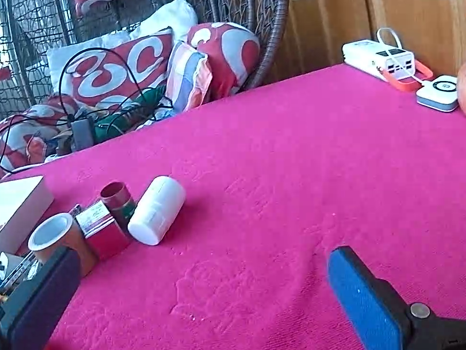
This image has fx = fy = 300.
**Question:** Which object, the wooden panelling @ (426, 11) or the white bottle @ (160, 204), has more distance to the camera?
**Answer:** wooden panelling

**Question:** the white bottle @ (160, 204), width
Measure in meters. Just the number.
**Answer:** 0.035

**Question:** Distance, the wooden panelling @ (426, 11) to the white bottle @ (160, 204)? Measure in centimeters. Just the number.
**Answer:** 48.5

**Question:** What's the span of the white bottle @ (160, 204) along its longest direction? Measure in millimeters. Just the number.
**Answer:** 66

